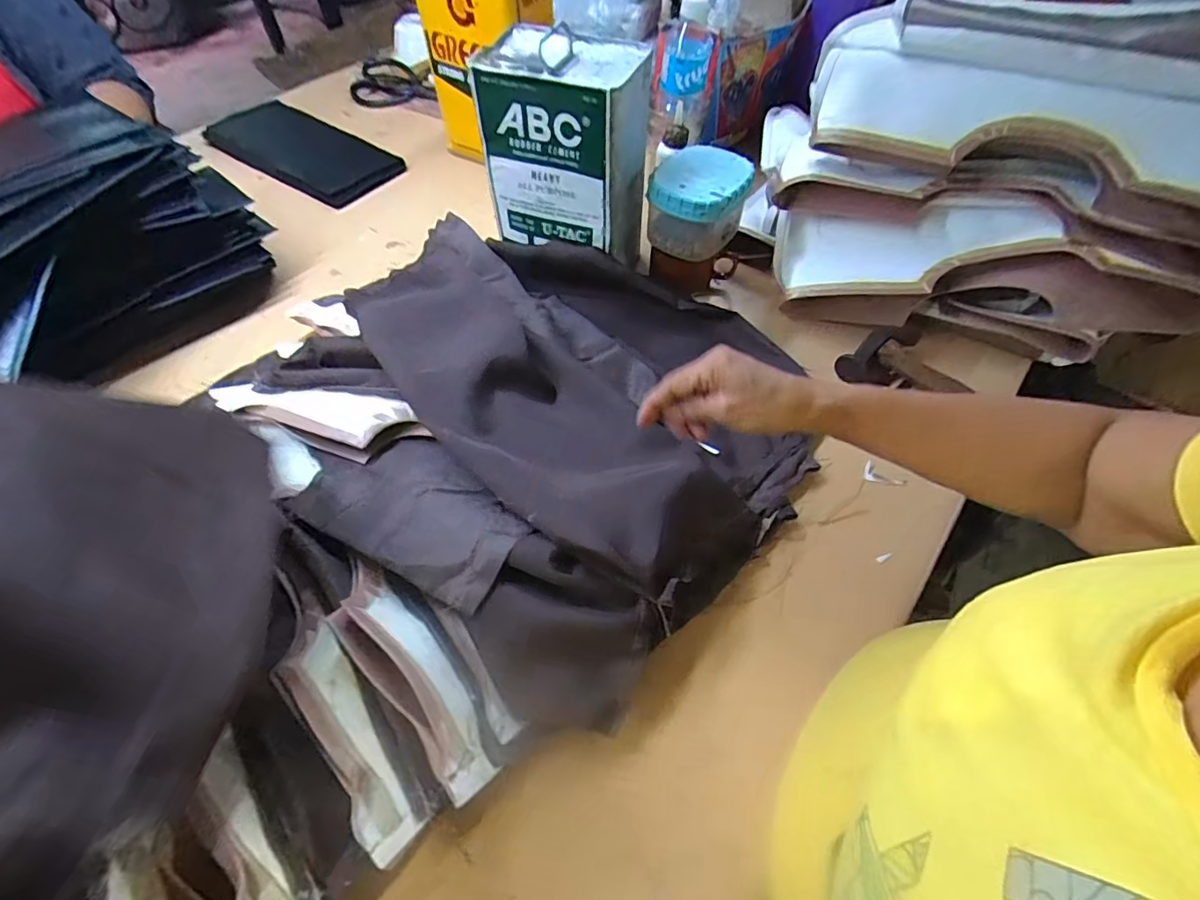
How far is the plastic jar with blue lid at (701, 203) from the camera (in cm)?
58.1
